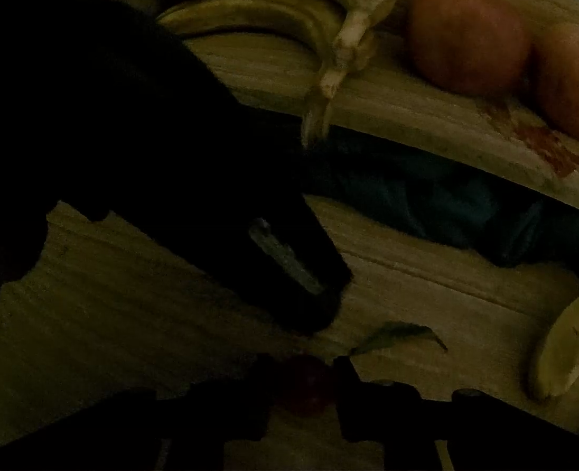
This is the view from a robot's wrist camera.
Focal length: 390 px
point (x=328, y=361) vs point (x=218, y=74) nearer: point (x=328, y=361)
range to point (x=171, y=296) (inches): 8
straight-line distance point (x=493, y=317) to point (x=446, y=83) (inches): 5
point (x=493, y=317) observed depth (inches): 7
